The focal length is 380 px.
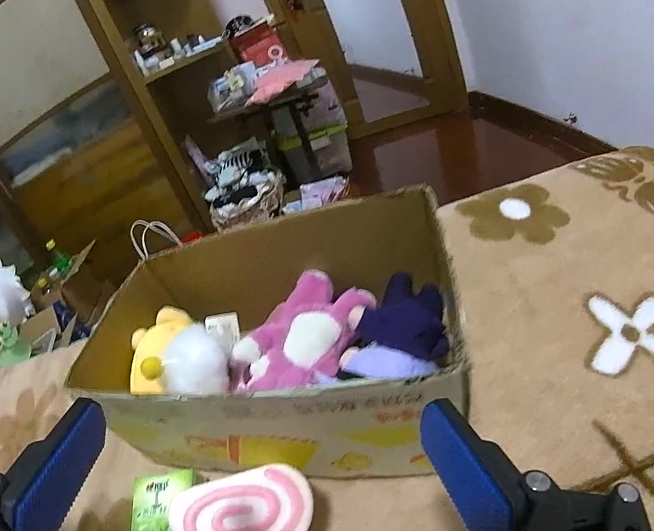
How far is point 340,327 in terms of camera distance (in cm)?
24.7

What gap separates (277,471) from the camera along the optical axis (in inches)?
6.95

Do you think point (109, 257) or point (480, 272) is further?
point (109, 257)

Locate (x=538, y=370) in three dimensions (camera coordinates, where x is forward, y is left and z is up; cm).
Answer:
(22.3, -14.9, -6.7)

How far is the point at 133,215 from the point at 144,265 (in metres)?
1.163

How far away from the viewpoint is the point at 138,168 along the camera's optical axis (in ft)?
3.942

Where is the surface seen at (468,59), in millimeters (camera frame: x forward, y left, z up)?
(1763, -827, 1135)

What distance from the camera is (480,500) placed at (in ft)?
0.229

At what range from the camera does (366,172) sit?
5.353 ft

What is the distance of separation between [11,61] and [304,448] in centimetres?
141.5

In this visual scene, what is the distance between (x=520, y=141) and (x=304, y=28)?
1121mm

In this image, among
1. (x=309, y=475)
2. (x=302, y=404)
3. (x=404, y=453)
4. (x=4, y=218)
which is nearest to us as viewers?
(x=302, y=404)

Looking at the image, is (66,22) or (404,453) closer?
(404,453)

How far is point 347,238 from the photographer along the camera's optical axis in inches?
10.43

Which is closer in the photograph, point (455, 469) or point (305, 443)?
point (455, 469)

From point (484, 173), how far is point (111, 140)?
1.415 meters

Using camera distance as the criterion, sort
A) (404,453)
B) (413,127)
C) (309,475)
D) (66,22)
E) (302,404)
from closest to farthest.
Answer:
(302,404), (404,453), (309,475), (66,22), (413,127)

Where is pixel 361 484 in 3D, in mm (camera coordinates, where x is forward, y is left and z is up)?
(206, -26, -135)

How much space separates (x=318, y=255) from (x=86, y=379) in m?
0.191

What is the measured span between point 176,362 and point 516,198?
0.366m

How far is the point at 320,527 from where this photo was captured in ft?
0.619

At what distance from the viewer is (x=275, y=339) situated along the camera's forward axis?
0.239 m

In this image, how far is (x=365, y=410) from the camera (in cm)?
14.9
